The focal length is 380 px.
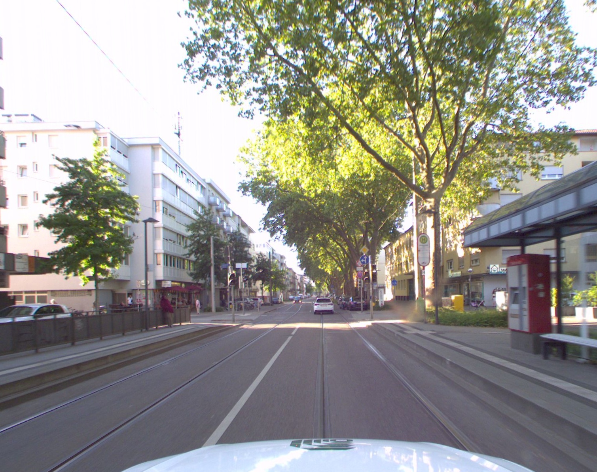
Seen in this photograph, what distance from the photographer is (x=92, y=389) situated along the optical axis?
6711mm

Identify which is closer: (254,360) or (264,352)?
(254,360)

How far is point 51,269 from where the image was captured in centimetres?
2032

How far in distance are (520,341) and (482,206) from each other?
105 feet

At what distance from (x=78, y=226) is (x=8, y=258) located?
336 centimetres

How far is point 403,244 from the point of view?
73.6m

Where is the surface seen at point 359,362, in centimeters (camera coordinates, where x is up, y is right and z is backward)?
(-286, 140, -838)

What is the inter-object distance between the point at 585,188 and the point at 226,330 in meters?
15.9

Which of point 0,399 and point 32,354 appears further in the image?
point 32,354

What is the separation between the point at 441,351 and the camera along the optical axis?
756 centimetres

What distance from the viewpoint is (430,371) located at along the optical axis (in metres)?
6.98

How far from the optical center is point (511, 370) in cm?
542

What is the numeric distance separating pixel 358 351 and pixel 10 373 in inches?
295

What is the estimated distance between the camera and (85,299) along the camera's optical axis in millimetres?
35563

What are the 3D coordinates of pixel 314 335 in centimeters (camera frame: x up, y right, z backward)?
(-385, 63, -1449)

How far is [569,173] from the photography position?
5377 mm

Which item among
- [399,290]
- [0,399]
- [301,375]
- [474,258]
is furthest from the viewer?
[399,290]

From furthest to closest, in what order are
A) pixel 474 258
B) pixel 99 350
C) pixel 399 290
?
pixel 399 290 > pixel 474 258 > pixel 99 350

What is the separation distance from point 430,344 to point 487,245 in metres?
2.54

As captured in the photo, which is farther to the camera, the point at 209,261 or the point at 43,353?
the point at 209,261

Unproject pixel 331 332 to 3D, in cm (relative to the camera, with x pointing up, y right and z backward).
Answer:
(-408, 143, -1598)

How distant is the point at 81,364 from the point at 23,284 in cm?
3504

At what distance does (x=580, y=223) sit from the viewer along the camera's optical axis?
19.3 feet
